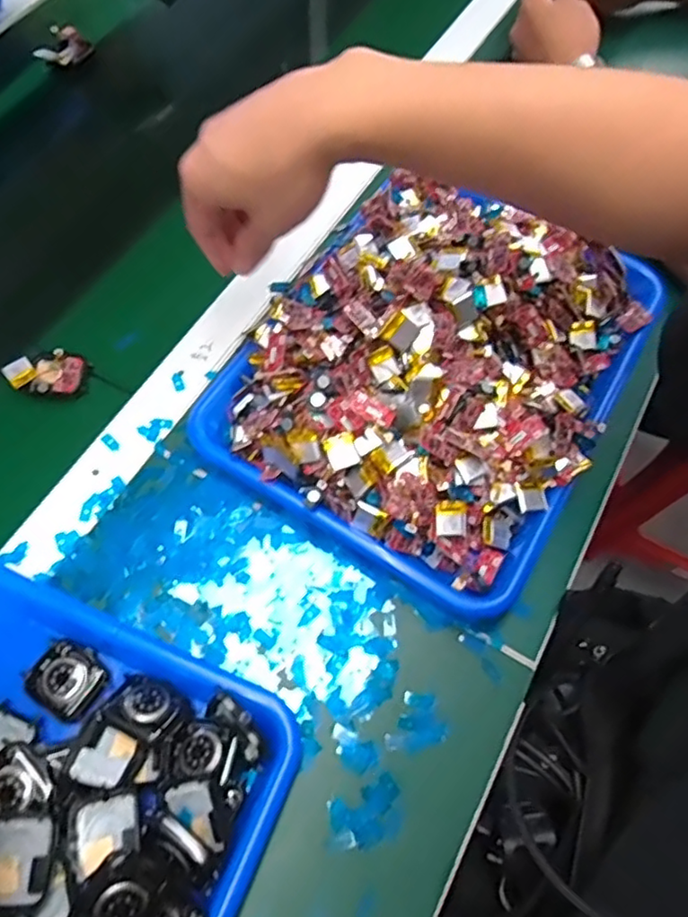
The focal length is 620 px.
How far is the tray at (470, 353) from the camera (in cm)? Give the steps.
Opposite edges: (563, 231), (359, 557)
True span ≈ 27.5 cm
Span in the image = √((563 − 359)² + (557 − 231)²) = 385 px
Distance from the camera = focal length × true span / span in the image = 620 × 27.5 / 385 = 44.3 cm
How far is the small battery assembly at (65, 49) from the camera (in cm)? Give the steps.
Opposite edges: (49, 27), (91, 55)
True span ≈ 5.1 cm
Span in the image = √((91 − 49)² + (55 − 27)²) = 50 px
Distance from the camera = focal length × true span / span in the image = 620 × 5.1 / 50 = 63.2 cm
